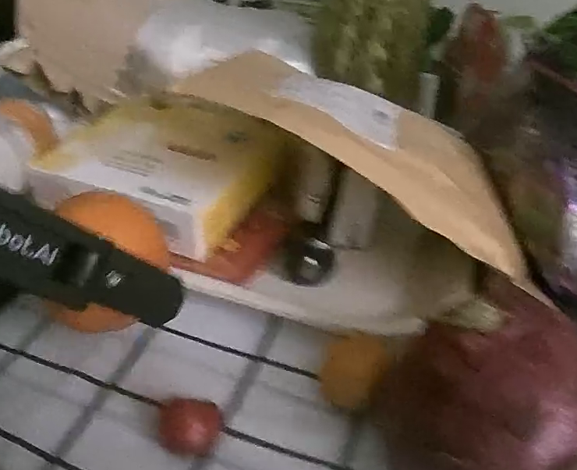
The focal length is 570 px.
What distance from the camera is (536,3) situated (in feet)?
2.456

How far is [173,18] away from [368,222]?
202 mm

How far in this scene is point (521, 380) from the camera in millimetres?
152

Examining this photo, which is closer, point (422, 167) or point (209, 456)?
point (209, 456)

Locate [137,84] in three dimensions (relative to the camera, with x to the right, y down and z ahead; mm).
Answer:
(-94, -98, 357)

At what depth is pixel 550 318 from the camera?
169 millimetres

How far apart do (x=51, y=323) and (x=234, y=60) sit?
167 millimetres

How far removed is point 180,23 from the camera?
0.377 metres

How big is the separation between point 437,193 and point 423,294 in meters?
0.053

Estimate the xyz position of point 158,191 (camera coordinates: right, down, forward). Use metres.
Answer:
(-0.062, -0.022, 0.278)

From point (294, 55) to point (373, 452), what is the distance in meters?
0.253

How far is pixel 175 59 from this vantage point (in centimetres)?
35.6

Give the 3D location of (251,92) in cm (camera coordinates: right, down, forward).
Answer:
(-1.5, -6.1, 24.6)

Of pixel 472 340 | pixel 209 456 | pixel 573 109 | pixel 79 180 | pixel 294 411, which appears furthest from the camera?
pixel 79 180

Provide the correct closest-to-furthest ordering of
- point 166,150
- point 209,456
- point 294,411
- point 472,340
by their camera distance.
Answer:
point 472,340 < point 209,456 < point 294,411 < point 166,150

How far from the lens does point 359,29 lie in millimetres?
350

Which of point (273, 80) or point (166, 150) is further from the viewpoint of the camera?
point (166, 150)

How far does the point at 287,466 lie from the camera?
0.190m

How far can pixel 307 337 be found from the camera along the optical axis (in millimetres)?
249

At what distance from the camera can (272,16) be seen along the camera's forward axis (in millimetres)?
425

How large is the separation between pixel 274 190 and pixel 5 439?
198 millimetres

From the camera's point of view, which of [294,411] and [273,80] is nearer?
[294,411]

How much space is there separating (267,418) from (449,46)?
566 millimetres
